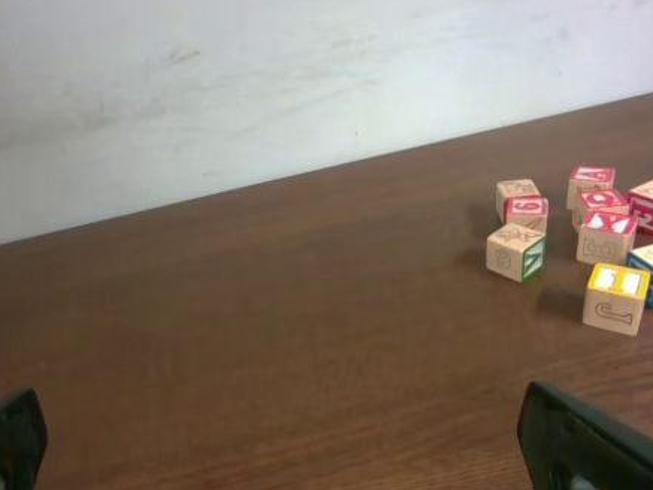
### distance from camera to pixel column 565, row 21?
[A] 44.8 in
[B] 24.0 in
B

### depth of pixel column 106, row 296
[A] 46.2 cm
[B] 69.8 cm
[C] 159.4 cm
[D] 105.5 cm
A

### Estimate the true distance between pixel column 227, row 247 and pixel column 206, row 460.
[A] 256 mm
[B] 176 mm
A

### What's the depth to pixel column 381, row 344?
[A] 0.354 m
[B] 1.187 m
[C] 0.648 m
A

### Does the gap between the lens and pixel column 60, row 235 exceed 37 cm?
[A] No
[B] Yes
B

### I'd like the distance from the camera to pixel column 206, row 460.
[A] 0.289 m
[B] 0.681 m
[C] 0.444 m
A

